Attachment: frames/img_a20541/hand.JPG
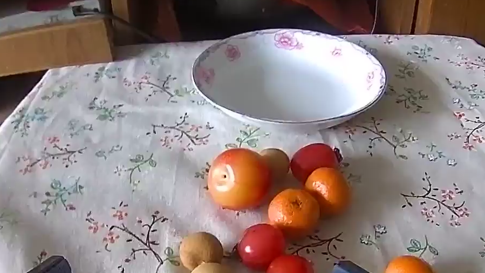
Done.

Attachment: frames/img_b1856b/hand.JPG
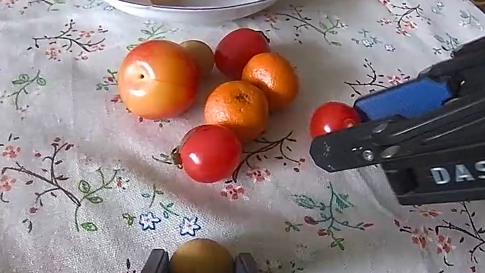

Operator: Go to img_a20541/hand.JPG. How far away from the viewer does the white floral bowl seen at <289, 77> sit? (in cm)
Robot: 40.7 cm.
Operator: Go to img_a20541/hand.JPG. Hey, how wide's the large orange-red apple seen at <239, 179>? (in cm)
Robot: Looks like 4.5 cm.
